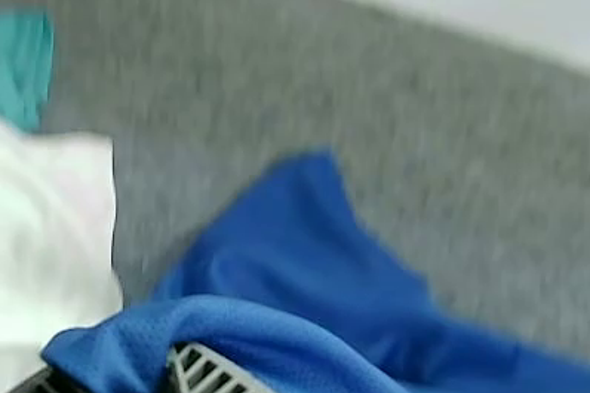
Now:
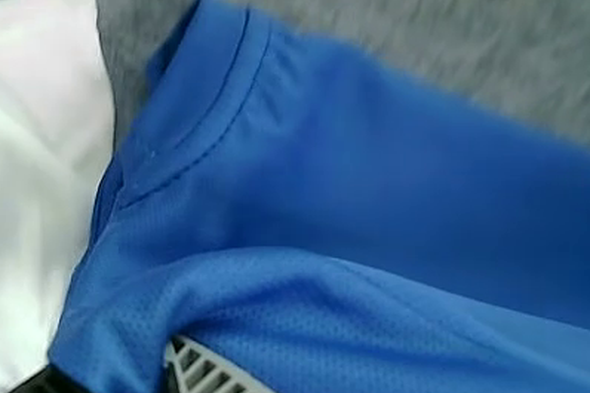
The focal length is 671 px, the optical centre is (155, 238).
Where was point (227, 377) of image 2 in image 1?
on the gripper
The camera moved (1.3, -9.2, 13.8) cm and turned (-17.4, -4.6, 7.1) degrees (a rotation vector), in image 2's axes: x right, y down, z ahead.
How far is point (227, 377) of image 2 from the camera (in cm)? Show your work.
Same point in image 1: it moves with the camera, so can't triangulate
Estimated depth ≈ 11.3 cm
